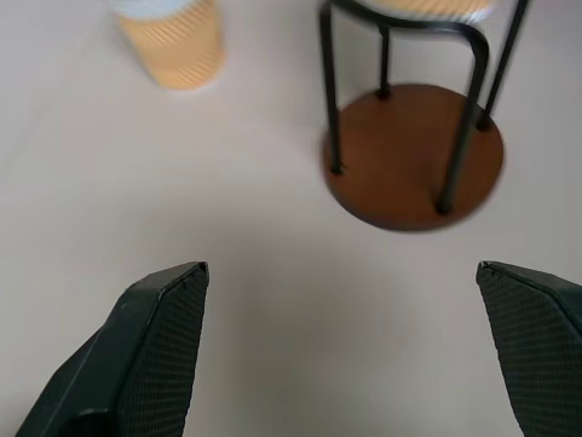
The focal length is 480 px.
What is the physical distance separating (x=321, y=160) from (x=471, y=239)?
0.101 m

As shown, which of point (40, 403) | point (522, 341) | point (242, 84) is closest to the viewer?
point (40, 403)

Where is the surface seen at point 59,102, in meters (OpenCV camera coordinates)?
(-0.174, -0.088, 0.361)

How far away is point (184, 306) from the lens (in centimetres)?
8.7

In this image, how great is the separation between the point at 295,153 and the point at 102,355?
9.89 inches

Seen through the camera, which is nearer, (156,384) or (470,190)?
(156,384)

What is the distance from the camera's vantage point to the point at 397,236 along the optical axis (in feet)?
0.876

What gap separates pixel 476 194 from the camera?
0.268 metres

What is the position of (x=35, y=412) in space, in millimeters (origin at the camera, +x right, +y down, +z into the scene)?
(-33, 25, 60)

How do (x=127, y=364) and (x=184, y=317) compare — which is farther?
(x=184, y=317)

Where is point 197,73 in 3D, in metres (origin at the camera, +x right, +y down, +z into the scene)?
(-0.064, -0.100, 0.333)

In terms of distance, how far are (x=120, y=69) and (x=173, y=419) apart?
345 mm

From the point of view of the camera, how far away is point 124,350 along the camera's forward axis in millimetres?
65

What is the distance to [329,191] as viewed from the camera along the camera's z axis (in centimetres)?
28.9

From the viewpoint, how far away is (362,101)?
0.310 m

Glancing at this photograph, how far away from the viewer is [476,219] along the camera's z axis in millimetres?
266

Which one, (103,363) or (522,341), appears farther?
(522,341)

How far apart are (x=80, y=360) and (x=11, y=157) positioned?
33.0 cm

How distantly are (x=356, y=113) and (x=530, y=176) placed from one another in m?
0.110

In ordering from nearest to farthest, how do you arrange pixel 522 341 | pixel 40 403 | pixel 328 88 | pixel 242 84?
pixel 40 403 → pixel 522 341 → pixel 328 88 → pixel 242 84

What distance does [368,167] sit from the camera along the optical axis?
0.938 ft

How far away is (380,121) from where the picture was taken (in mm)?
301

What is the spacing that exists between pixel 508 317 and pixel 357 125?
225 millimetres
